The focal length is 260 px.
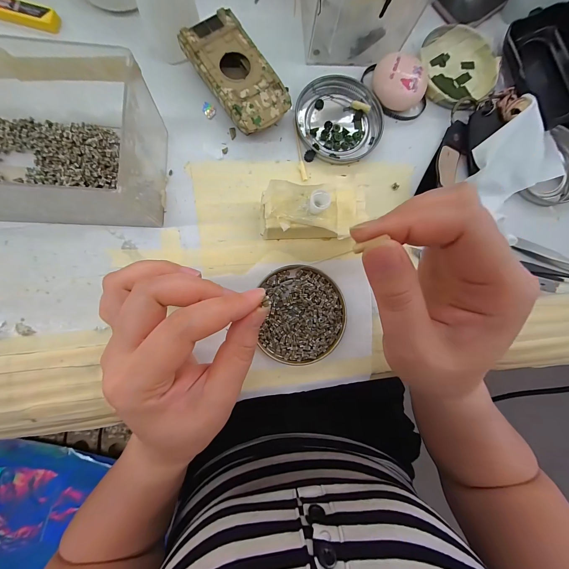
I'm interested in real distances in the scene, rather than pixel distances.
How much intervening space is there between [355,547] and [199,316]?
0.605 feet

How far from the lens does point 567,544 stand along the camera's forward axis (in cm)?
19.7

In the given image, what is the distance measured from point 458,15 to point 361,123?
149mm

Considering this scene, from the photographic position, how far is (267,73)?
0.210 metres

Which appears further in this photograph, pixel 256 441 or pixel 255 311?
pixel 256 441

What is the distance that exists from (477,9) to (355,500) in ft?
1.524

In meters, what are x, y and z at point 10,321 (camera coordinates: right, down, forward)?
(-0.211, 0.029, 0.198)

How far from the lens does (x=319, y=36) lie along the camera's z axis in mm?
232

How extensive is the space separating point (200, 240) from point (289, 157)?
0.354ft

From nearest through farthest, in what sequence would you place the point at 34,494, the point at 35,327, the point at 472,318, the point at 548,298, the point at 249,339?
the point at 472,318 < the point at 249,339 < the point at 35,327 < the point at 548,298 < the point at 34,494

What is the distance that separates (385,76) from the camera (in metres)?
0.224

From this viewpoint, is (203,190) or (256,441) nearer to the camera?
(203,190)

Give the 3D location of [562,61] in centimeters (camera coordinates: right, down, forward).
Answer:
(26.3, -21.1, 24.3)

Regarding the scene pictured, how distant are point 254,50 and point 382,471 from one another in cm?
41.7

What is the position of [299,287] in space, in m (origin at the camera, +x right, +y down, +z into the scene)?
(0.013, 0.002, 0.213)

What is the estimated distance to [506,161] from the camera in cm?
23.4

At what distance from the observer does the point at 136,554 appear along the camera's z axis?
207 millimetres

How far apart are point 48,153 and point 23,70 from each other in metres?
0.058

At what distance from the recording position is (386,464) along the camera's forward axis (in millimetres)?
291

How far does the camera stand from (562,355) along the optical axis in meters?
0.252

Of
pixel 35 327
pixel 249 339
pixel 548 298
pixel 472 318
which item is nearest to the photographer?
pixel 472 318

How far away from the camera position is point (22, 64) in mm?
158
